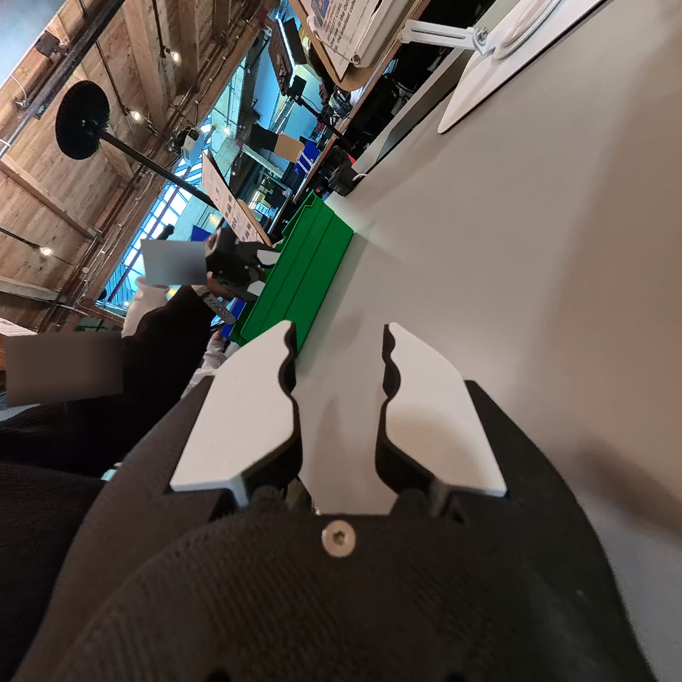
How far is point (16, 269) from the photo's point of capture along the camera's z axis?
403.8 cm

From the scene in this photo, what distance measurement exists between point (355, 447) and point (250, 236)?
126.2 cm

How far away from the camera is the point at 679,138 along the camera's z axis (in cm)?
13.7

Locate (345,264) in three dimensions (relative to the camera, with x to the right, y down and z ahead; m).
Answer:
(0.008, -0.135, 0.503)

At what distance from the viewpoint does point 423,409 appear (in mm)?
82

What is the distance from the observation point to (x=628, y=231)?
0.14 m

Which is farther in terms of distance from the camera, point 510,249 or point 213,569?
point 510,249

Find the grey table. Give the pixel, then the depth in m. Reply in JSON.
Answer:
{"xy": [517, 313], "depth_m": 0.169}

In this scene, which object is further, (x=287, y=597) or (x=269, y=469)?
(x=269, y=469)

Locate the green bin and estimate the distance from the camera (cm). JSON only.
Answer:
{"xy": [310, 273], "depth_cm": 49.6}

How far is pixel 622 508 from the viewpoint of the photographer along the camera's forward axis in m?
0.10

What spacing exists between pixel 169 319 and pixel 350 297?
343mm

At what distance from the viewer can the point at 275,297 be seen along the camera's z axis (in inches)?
18.32

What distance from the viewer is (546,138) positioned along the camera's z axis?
8.43 inches

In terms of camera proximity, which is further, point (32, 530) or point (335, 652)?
point (32, 530)

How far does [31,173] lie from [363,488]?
5414 mm

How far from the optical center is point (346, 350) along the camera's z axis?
0.34 metres

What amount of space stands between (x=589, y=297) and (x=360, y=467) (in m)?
0.18

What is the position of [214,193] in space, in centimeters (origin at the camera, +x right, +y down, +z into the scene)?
(-59.2, -68.9, 133.9)
